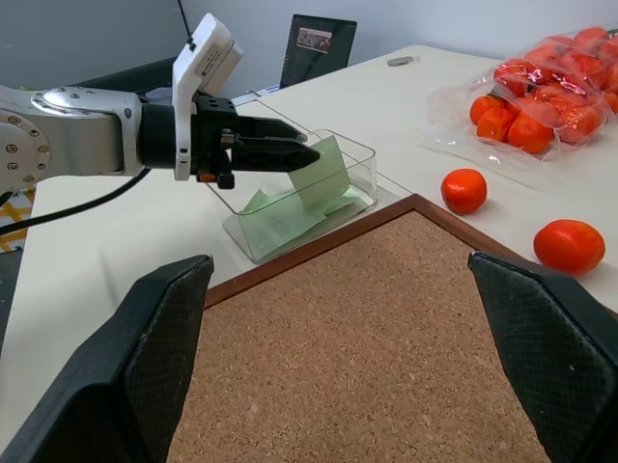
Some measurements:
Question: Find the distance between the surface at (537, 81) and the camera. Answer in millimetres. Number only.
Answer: 419

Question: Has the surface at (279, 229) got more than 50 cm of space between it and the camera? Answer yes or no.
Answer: No

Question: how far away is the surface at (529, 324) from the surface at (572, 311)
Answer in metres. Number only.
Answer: 0.011

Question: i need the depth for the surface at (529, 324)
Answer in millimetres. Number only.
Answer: 75

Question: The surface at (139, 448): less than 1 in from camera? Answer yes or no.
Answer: No

